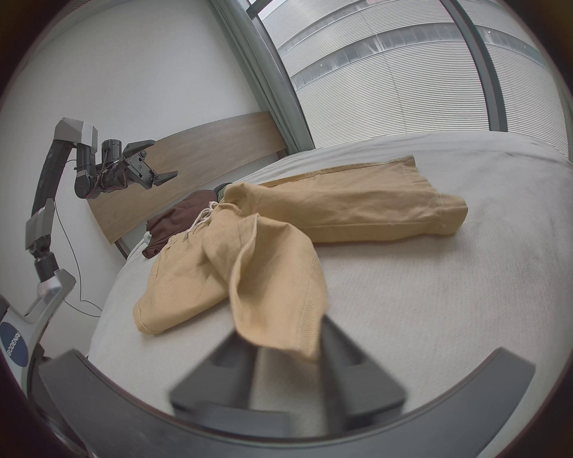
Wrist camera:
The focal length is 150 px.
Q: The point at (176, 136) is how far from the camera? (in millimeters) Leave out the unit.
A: 759
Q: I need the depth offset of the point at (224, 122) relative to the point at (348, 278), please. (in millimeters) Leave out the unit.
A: 857
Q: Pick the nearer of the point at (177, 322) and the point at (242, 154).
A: point at (177, 322)
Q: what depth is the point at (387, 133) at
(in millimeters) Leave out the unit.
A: 846
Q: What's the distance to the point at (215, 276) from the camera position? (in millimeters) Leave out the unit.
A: 119
